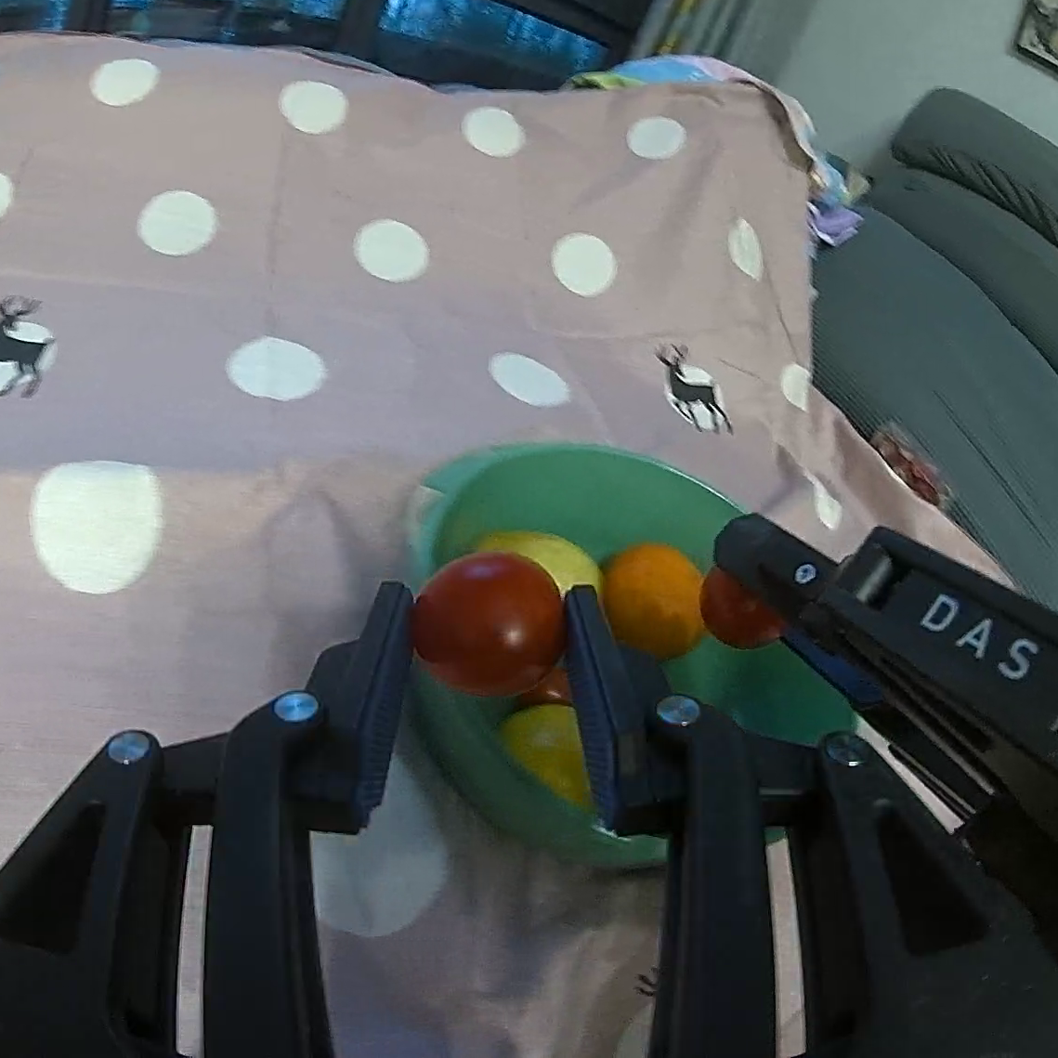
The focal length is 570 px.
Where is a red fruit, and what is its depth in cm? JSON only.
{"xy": [490, 620], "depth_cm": 10.8}
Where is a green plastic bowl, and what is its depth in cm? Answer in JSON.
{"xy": [604, 498], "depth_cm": 28.7}
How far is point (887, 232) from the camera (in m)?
0.67
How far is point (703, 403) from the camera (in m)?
0.54
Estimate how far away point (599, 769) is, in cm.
7.7
